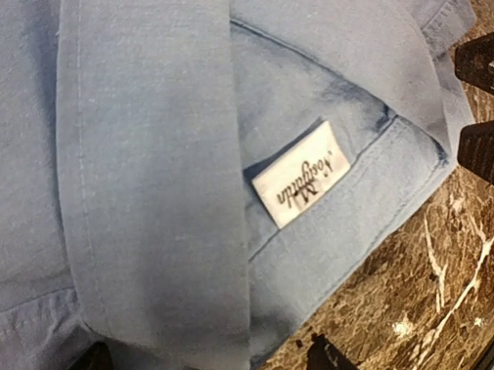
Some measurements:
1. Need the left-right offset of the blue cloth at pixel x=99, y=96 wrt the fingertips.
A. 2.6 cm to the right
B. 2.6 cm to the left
B
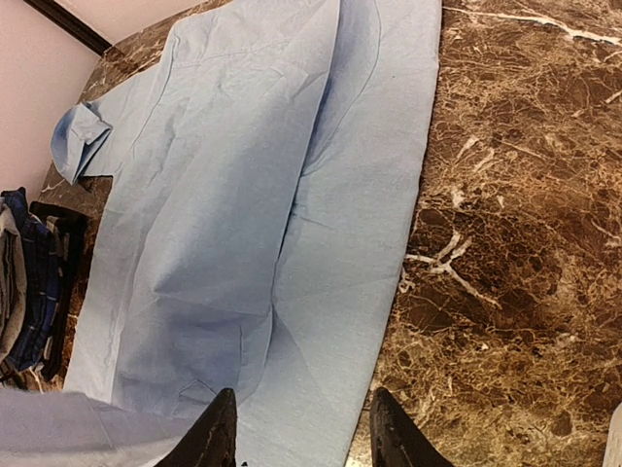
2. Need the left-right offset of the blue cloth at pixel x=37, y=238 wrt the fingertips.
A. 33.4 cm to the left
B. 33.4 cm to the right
A
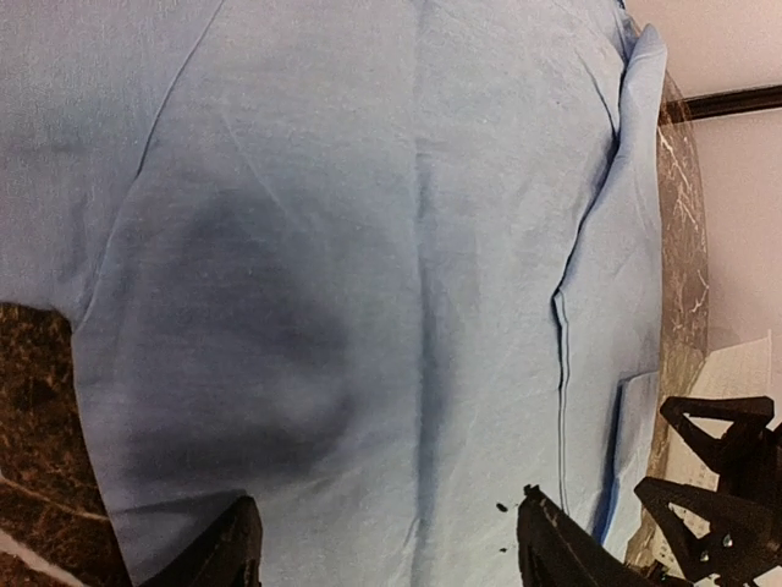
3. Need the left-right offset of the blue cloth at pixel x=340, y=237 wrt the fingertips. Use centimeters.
1.3 cm to the left.
